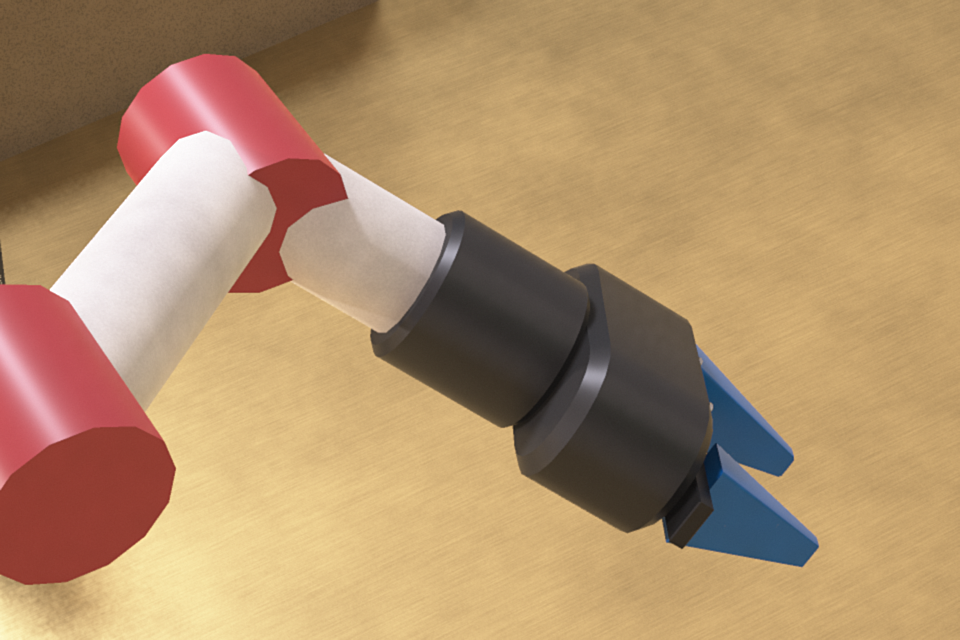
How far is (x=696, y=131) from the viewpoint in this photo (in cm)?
124.2

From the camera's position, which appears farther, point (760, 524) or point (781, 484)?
point (781, 484)

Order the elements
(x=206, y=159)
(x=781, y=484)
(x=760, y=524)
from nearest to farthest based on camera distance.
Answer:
(x=206, y=159) < (x=760, y=524) < (x=781, y=484)

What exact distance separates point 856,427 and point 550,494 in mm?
135

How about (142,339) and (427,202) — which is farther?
(427,202)

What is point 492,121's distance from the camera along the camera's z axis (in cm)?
124.2

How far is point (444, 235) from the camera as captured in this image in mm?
881

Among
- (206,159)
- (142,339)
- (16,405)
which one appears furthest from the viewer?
(206,159)

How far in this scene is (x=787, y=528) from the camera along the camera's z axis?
2.926 ft

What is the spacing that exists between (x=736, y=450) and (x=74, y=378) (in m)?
0.337

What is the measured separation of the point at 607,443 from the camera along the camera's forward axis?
2.822ft

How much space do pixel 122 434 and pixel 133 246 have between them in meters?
0.102

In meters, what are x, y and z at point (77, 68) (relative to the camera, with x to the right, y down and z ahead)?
(-0.182, -0.114, 1.204)

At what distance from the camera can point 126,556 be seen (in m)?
1.044

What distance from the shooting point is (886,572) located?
3.457ft

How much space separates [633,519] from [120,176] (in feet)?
1.353

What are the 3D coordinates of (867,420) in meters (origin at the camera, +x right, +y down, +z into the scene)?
(0.162, 0.042, 1.113)

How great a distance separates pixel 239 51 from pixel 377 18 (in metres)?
0.073

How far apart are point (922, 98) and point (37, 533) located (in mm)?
685

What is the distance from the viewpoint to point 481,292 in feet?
2.852

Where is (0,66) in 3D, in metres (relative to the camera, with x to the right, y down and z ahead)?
(-0.211, -0.112, 1.174)

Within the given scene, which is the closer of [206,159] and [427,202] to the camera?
[206,159]

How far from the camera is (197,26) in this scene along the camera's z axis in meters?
1.236
